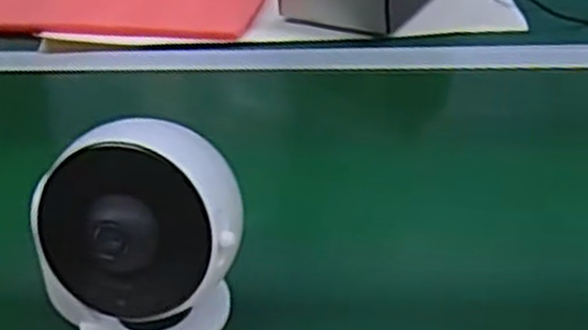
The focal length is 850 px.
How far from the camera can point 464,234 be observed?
122.5 cm

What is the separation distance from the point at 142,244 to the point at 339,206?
2.668 feet

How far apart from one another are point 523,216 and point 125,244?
2.897 ft

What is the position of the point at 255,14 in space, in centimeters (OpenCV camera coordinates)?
(-4.0, -15.9, 89.4)

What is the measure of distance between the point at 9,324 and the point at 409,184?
1.841 ft

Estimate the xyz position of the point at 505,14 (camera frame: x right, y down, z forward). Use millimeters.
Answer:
(217, -154, 856)

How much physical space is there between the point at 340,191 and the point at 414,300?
0.19m

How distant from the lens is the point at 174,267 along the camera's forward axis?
456 mm

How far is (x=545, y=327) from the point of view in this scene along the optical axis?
1.25 metres

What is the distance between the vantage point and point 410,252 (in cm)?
123.8

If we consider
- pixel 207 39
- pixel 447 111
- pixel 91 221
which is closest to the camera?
pixel 91 221

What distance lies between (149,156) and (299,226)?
0.83 metres

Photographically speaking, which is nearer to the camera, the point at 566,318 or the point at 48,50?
the point at 48,50

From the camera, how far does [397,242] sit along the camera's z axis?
1.24m

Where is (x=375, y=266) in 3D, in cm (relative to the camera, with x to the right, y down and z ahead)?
(11.9, 14.8, 124.9)

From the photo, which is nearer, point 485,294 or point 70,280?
point 70,280

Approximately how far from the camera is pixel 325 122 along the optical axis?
1.25m

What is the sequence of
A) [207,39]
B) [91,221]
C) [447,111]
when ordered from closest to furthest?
1. [91,221]
2. [207,39]
3. [447,111]

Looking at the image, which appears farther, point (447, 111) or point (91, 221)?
point (447, 111)

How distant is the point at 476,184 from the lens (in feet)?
3.99

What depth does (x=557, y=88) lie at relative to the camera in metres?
1.21

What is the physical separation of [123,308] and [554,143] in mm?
899

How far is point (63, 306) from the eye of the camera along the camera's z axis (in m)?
0.51
